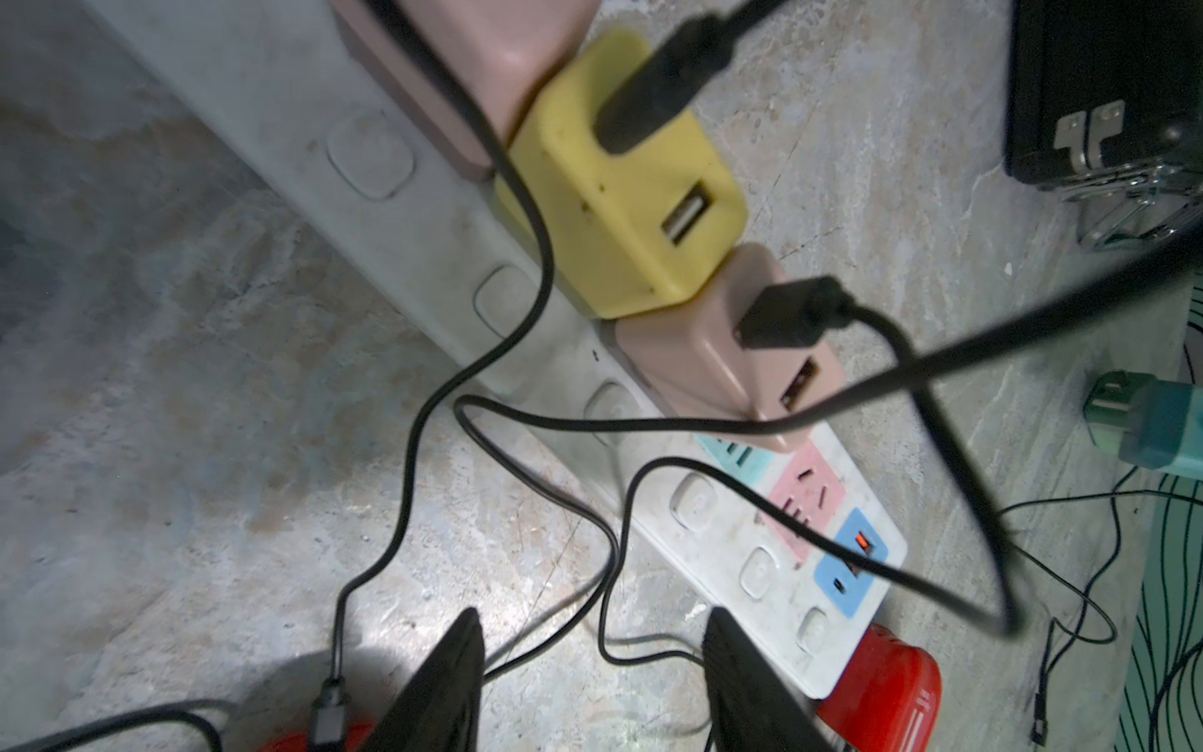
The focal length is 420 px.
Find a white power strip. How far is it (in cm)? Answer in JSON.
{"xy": [257, 64], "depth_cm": 8.5}
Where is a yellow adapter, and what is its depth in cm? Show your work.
Location: (645, 212)
Edge pixels: (549, 230), (702, 129)
Size in the image = √((702 − 549)² + (230 − 129)²) = 183 px
True size ≈ 3.2 cm
Depth = focal length × true size / size in the image = 420 × 3.2 / 183 = 7.3 cm
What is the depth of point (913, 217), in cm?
21.8
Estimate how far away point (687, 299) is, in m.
0.08
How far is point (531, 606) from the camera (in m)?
0.15
